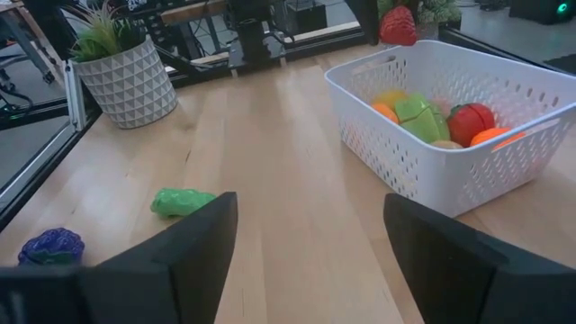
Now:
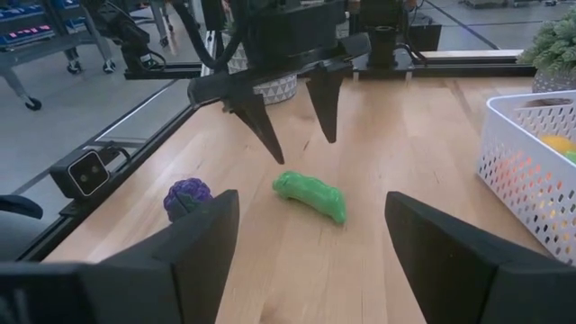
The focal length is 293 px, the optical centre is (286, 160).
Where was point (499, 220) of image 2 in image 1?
[361, 178]
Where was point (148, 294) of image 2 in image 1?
on the gripper
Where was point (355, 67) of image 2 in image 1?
[230, 64]
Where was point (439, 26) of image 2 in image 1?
[323, 6]
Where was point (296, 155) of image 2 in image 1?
[177, 169]
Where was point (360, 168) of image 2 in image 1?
[240, 165]
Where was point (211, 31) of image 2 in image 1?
[66, 61]
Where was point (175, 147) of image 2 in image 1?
[47, 197]
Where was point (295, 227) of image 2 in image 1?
hidden
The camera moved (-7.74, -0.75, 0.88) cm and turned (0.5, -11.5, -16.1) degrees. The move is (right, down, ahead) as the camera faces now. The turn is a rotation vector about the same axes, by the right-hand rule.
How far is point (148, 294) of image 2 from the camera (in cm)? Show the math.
Same point in image 1: it moves with the camera, so can't triangulate
Depth by eye: about 4.5 cm
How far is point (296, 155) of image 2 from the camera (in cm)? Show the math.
Same point in image 1: (177, 169)
Lens distortion: small
With the camera's turn undone = (177, 169) rotated by (-0.5, 11.5, 16.1) degrees = (241, 150)
Parallax in x = 241 - 296 = -55 px
Pixels from centre = 241 - 286 = -45 px
Depth = (focal length * move right - pixels from centre * move ahead) / parallax = (293 * (-7.74) - (-45) * 0.88) / (-55) = (-2267.82 - (-39.6)) / (-55) = -2228.22 / (-55) = 40.5 cm
